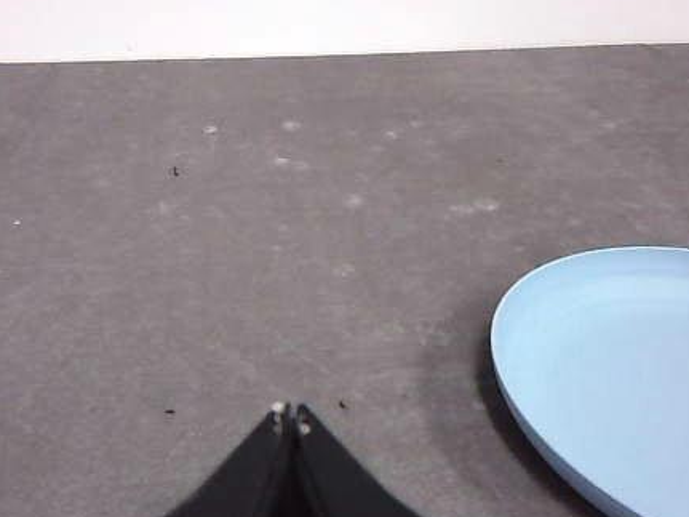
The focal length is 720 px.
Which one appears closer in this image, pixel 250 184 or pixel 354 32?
pixel 250 184

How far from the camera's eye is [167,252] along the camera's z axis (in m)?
0.401

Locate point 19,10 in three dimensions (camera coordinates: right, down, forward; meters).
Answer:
(-0.300, -0.230, 0.663)

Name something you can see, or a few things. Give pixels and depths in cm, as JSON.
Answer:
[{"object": "plate", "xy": [662, 396], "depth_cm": 31.5}]

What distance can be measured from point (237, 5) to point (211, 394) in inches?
19.69

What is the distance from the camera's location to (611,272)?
370 mm

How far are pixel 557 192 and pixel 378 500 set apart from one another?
42.5 centimetres

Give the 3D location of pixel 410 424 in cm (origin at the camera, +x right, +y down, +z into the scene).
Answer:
(2.7, 6.8, 29.6)

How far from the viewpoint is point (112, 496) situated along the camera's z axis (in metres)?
0.254

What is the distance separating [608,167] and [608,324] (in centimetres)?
20.6

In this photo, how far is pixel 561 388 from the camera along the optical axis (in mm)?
315

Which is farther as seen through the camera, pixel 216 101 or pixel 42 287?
pixel 216 101

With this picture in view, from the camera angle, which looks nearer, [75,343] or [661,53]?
[75,343]

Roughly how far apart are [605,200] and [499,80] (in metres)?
0.242

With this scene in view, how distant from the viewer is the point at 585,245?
0.432 meters

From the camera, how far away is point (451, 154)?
1.767 feet

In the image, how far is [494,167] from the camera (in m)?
0.522

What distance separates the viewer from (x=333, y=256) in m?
0.407
